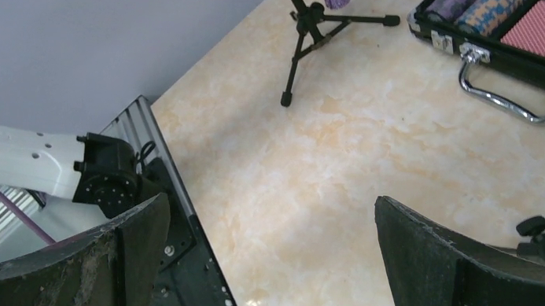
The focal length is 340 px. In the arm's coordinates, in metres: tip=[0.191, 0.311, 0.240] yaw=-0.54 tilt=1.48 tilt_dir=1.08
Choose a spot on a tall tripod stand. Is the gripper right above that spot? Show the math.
Tall tripod stand: at (309, 15)
Where the gripper would land: (388, 299)
Error right in the image ≈ -0.027 m
Error up in the image ≈ 0.354 m
Image right, in the arm's axes = (cos(yaw), sin(yaw)) = (cos(-0.54), sin(-0.54)) = (0.858, -0.514)
Image up, in the arm's axes = (-sin(yaw), cos(yaw)) = (0.514, 0.858)
Move = error right × image right + error up × image up = -0.027 × (0.858, -0.514) + 0.354 × (0.514, 0.858) = (0.159, 0.318) m
New position = tip + move = (0.191, 0.311) + (0.159, 0.318) = (0.350, 0.629) m
Distance to move = √(0.159² + 0.318²) = 0.356 m
Lined up (within 0.02 m)? 0.356 ≥ 0.02, so no
